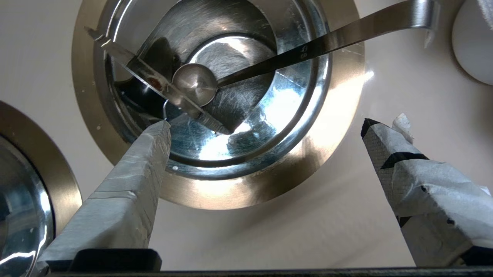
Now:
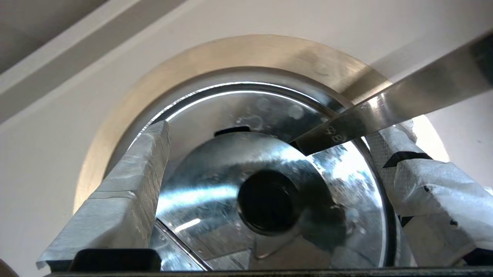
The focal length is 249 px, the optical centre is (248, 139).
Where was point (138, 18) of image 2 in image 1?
out of view
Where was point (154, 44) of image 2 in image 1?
out of view
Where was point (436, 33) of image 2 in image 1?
out of view
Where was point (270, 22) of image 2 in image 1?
out of view
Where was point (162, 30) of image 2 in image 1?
out of view
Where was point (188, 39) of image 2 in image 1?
out of view
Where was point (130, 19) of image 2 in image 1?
out of view
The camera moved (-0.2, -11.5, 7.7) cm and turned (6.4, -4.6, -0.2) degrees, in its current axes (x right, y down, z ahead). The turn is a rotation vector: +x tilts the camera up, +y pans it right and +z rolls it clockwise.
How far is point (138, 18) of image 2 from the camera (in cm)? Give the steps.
In image 1: out of view, so can't triangulate
Estimated depth ≈ 21.2 cm
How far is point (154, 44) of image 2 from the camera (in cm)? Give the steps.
In image 1: out of view, so can't triangulate
Estimated depth ≈ 22.0 cm
